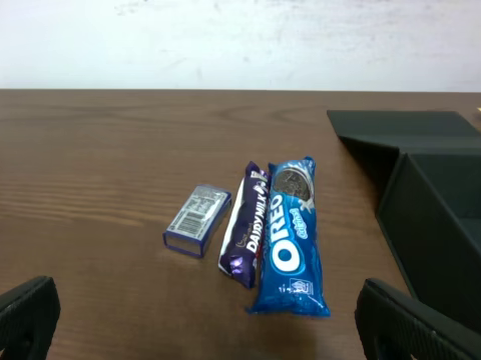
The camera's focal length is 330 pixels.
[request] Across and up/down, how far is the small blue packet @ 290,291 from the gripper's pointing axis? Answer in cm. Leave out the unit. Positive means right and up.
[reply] 6.2, -10.1
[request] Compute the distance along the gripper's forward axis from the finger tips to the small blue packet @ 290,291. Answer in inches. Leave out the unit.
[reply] 4.1
